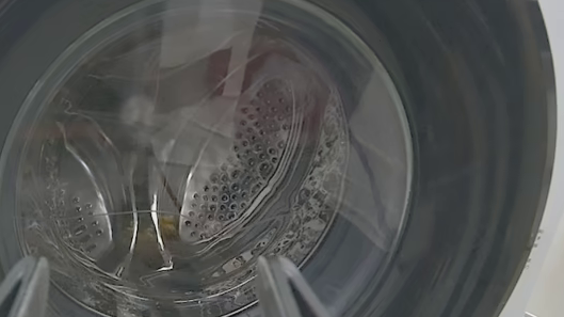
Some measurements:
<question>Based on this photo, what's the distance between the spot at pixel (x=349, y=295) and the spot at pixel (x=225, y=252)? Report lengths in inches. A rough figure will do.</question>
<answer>Roughly 4 in.</answer>
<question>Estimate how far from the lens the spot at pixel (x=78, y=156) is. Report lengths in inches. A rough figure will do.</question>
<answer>Roughly 14 in.</answer>
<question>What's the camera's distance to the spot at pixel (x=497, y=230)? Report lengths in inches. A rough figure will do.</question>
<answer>Roughly 17 in.</answer>
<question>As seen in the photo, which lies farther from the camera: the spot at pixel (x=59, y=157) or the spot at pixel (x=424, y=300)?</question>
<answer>The spot at pixel (x=424, y=300).</answer>
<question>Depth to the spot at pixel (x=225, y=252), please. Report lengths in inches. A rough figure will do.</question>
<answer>Roughly 17 in.</answer>
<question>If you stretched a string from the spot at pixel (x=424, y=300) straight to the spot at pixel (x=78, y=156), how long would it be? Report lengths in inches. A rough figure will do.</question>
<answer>Roughly 11 in.</answer>
